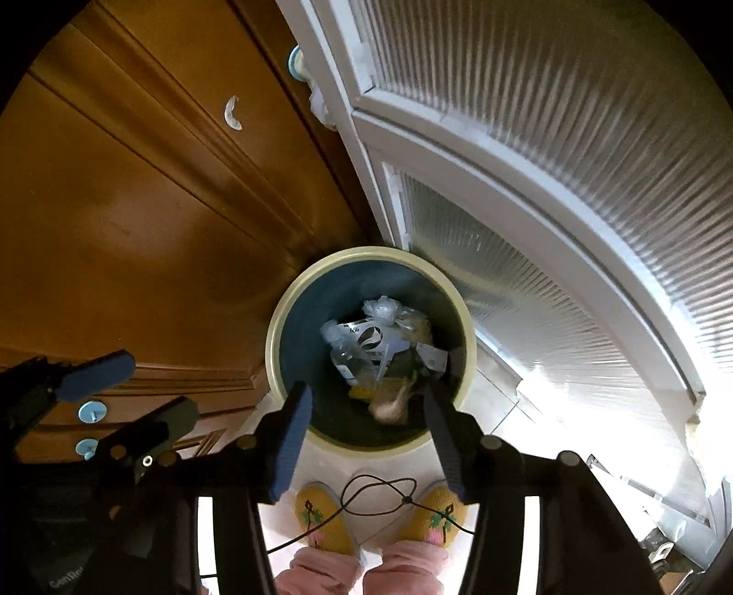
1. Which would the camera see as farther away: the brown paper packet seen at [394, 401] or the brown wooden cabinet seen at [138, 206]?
It would be the brown paper packet.
